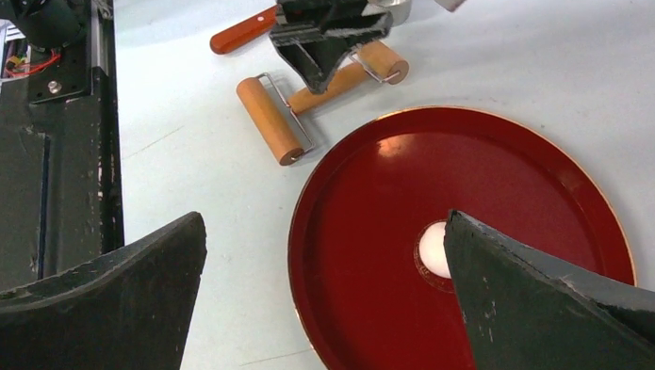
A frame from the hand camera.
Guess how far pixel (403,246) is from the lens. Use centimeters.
roughly 38.7 cm

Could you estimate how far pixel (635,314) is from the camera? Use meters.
roughly 0.060 m

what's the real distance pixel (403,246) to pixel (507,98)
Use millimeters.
roughly 213 mm

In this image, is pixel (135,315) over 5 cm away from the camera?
yes

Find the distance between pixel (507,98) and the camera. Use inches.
roughly 17.8 in

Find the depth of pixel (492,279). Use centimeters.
roughly 10.8 cm

